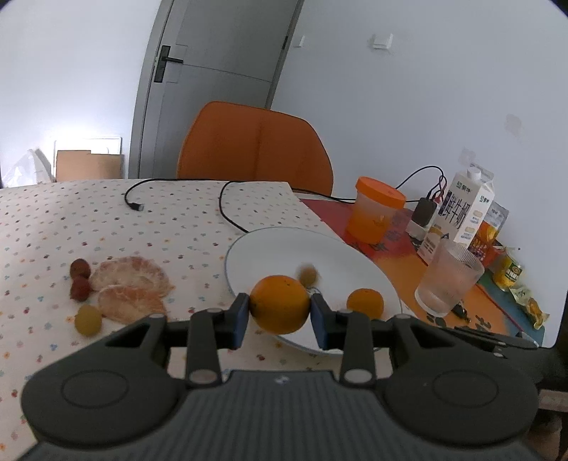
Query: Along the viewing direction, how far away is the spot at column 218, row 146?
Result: Somewhere near 65.7 cm.
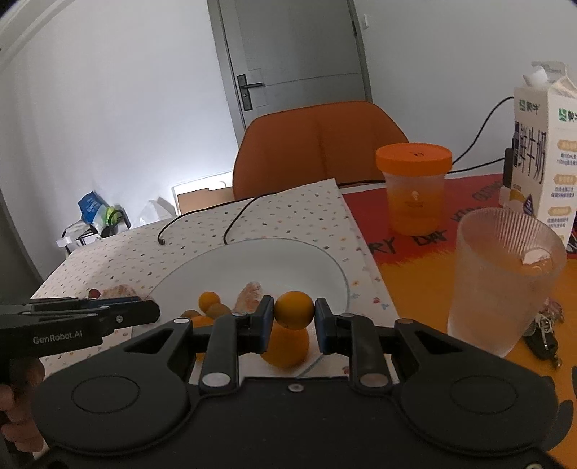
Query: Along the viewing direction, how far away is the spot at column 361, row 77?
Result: Somewhere near 143.5 cm.
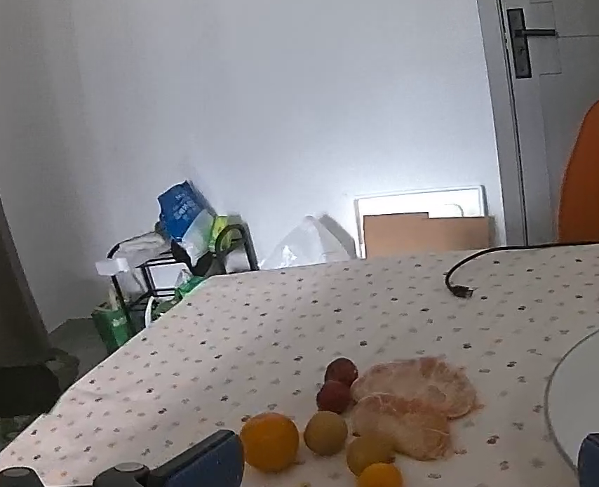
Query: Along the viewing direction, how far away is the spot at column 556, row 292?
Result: Somewhere near 43.3 cm.
